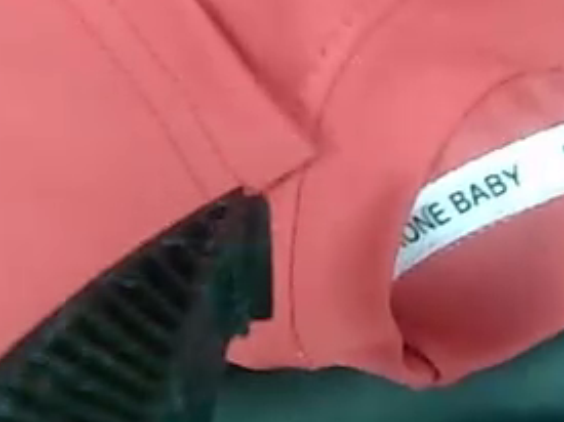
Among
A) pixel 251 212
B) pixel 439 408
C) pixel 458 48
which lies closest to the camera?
pixel 251 212

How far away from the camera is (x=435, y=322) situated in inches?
6.52

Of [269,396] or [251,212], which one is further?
[269,396]

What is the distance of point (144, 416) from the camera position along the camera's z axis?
3.71 inches

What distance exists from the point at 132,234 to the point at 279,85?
4.3cm

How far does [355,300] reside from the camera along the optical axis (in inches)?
6.39

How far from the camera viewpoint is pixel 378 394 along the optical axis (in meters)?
0.17

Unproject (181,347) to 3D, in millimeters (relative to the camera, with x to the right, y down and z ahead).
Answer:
(-11, 14, 102)

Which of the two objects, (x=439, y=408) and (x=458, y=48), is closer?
(x=458, y=48)

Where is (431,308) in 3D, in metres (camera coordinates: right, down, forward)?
(0.026, 0.017, 0.165)

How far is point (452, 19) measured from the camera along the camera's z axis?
0.474ft

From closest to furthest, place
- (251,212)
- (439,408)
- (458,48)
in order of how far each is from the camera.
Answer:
(251,212) → (458,48) → (439,408)

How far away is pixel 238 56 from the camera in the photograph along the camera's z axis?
152 mm

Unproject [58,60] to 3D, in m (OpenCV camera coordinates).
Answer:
(-0.038, -0.026, 0.158)

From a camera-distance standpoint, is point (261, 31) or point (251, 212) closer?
point (251, 212)

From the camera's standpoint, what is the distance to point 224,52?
0.494ft

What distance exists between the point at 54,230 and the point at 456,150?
7.7 cm

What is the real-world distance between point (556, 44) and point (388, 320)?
0.06 metres

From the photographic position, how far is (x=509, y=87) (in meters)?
0.15

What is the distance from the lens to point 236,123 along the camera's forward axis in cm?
15.7

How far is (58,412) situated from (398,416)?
91 mm

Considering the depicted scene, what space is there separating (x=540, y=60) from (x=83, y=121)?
0.08 m
